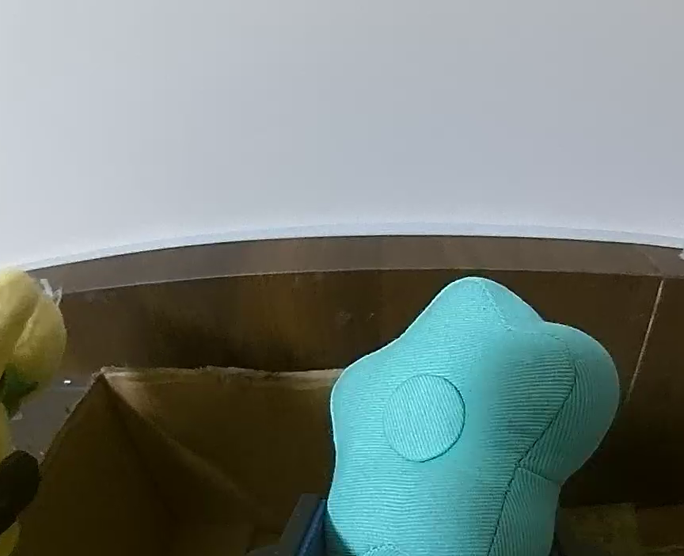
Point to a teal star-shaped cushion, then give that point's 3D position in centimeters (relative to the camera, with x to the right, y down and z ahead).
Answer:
[467,438], at (2.4, 3.1, 8.9)

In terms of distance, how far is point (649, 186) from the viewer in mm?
242

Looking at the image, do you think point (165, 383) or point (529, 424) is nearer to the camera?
point (529, 424)

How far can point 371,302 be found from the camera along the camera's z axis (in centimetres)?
24.6

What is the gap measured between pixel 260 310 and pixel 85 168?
0.498 ft

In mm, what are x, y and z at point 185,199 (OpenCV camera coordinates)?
(-93, -49, 280)

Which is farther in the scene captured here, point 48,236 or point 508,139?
point 48,236

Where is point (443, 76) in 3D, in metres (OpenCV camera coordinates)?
(0.048, -0.106, 0.235)

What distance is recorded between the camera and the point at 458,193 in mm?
261

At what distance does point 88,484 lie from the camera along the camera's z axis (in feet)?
0.776

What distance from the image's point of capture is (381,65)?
0.236 m

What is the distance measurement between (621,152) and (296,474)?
0.267 metres

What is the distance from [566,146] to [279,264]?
16.5cm

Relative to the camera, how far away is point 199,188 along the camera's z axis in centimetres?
27.6

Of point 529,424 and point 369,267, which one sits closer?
point 529,424

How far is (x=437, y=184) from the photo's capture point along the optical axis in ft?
0.855

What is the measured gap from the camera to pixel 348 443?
0.371ft

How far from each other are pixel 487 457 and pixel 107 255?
0.281 metres
